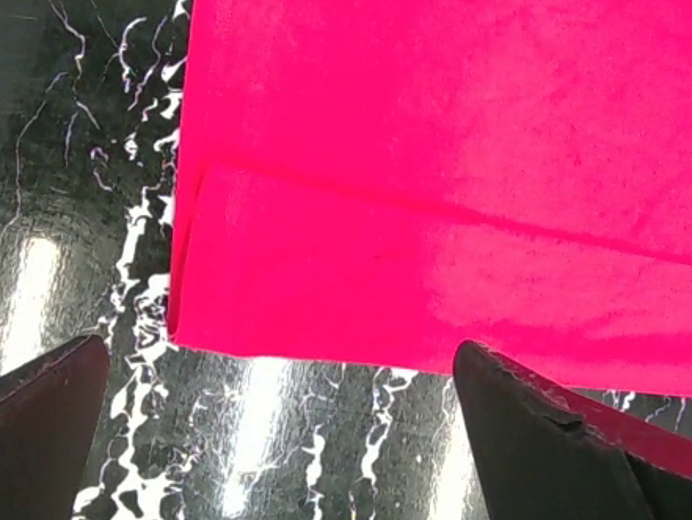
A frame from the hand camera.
**Question:** Depth to pixel 396,241, please. Use cm.
**Answer:** Roughly 35.4 centimetres.

**Question:** Pixel 565,167 — depth, in cm?
**Answer:** Roughly 39.1 centimetres.

**Question:** From the camera's viewpoint, is pixel 346,311 closer in than pixel 41,165?
**Answer:** No.

**Question:** Looking at this photo, is pixel 16,74 or pixel 606,369 farther from where the picture was taken?
**Answer:** Pixel 606,369.

**Question:** Estimate the distance from the camera to pixel 639,402. Use cm.
**Answer:** Roughly 41.5 centimetres.

